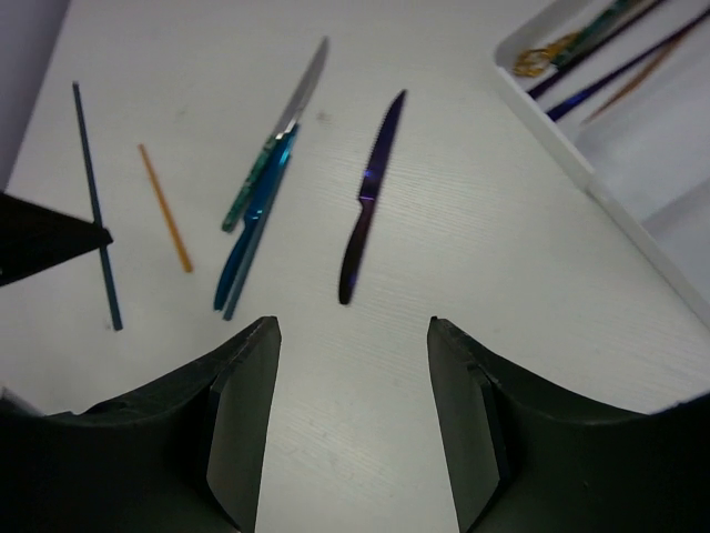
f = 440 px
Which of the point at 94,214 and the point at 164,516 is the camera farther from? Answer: the point at 94,214
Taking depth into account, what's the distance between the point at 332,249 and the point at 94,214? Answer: about 33.8 centimetres
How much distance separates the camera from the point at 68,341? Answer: about 54.3 centimetres
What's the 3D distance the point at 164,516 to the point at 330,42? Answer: about 48.0 centimetres
